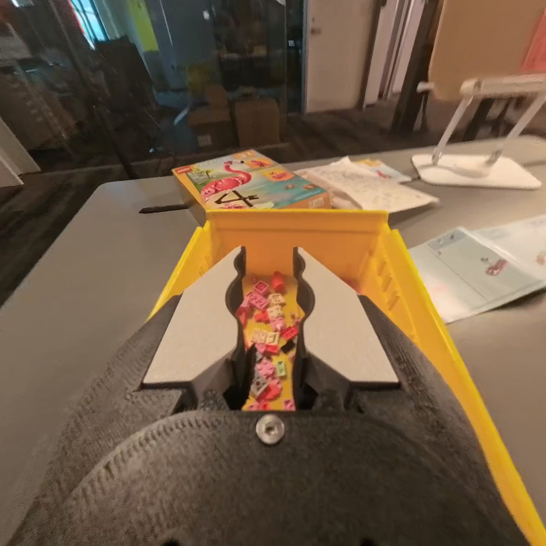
what is distance of the spot at <109, 124> to the camera
61 cm
Can you tell if the spot at <45, 117> is more than 600 cm away from the camera?
No
Which is the far one, the spot at <398, 16> or the spot at <123, 70>?
The spot at <398, 16>
What is the true 3D distance from the spot at <398, 16> to the spot at <539, 12>?
435 cm
Which object lies further away from the lens, the spot at <102, 358> or the spot at <539, 12>?
The spot at <539, 12>
Tell me how far it is between the spot at <290, 331> and the spot at <102, 358>.
21 cm
Depth to the spot at <290, 331>, please.
26 cm
If you stretched a string from the spot at <109, 124> straight to the spot at <123, 70>, how long would it be?
306 cm
